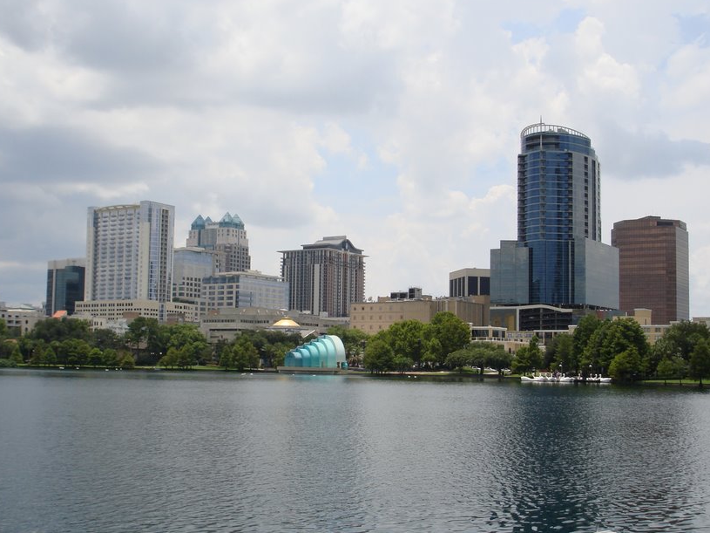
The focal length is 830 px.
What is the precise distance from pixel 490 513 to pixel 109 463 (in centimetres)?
2419

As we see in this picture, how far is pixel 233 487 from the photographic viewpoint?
142 feet

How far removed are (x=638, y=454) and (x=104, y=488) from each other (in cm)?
3609

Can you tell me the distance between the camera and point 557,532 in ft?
115

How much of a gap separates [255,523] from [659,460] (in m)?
31.9

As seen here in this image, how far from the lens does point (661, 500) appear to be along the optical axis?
138 ft

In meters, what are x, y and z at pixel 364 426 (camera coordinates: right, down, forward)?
(0.86, 14.62, 76.00)

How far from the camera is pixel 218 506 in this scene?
38.6 metres

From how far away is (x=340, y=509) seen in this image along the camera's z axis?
38.5m

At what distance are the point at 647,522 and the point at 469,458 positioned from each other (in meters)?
19.3

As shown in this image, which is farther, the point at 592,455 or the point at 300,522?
the point at 592,455

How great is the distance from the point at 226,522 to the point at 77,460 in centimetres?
1979

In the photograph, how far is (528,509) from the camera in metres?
39.2

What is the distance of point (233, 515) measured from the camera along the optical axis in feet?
121

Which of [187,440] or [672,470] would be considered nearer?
[672,470]

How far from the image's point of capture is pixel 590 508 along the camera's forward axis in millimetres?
39801

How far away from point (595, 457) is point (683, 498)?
13901mm

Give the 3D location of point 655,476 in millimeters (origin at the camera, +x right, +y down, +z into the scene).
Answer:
(17489, 12260, 49006)

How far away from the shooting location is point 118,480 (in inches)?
1752

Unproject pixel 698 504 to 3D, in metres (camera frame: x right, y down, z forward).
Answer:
(16.73, 11.63, 41.11)

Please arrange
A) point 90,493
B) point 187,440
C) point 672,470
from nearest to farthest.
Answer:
1. point 90,493
2. point 672,470
3. point 187,440

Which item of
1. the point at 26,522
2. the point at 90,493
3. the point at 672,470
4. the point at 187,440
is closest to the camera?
the point at 26,522

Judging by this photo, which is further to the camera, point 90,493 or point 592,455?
point 592,455
